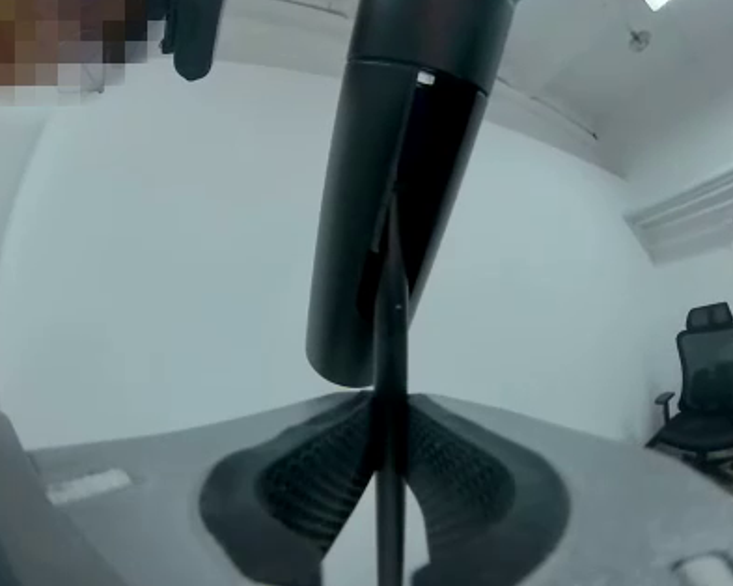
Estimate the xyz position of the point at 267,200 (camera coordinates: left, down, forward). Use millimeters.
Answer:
(374, -338, 992)

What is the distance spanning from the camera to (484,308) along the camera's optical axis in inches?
48.27

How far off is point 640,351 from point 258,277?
267.7cm

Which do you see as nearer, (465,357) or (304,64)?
(465,357)

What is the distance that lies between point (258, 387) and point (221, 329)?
0.225 meters

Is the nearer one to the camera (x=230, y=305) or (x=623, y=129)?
(x=230, y=305)

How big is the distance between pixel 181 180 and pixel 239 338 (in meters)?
0.621

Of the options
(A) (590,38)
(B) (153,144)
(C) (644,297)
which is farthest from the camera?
(C) (644,297)

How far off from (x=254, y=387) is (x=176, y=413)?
0.895 ft

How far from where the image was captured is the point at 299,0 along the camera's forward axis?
1.372 m

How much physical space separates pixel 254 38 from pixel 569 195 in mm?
2388

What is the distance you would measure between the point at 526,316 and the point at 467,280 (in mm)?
407

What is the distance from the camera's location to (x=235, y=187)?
0.962 meters

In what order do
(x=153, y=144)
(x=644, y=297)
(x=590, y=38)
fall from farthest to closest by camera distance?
(x=644, y=297) → (x=590, y=38) → (x=153, y=144)

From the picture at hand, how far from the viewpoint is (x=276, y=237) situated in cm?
98.7

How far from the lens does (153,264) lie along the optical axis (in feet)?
2.768

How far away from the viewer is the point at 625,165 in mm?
2031

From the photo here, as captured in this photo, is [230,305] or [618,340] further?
[618,340]

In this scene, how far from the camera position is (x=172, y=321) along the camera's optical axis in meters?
0.845

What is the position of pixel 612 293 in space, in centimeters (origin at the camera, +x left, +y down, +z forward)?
(-174.9, 5.8, 161.4)

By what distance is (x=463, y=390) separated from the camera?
3.727ft

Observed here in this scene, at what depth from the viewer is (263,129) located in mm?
1022

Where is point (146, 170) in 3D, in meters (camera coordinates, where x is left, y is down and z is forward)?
(0.844, -0.434, 0.863)
